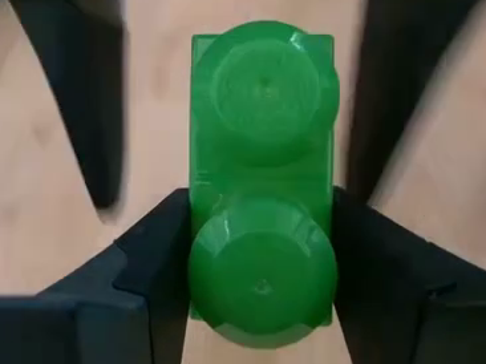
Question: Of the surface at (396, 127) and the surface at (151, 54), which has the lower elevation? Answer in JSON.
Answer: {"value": "surface at (151, 54)"}

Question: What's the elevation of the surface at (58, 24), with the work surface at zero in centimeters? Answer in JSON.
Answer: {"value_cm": 14.1}

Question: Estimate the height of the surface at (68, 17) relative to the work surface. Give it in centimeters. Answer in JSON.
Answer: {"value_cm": 14.1}

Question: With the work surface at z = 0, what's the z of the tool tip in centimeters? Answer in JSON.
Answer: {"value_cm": 10.4}

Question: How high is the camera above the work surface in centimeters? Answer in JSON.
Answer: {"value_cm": 20.9}

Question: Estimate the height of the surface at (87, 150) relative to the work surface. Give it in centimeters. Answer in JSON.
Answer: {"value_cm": 11.9}

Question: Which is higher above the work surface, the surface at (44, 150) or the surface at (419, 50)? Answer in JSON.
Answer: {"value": "surface at (419, 50)"}

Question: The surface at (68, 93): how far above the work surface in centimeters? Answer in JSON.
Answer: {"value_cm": 12.9}

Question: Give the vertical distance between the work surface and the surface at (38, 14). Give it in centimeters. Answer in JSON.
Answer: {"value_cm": 14.2}

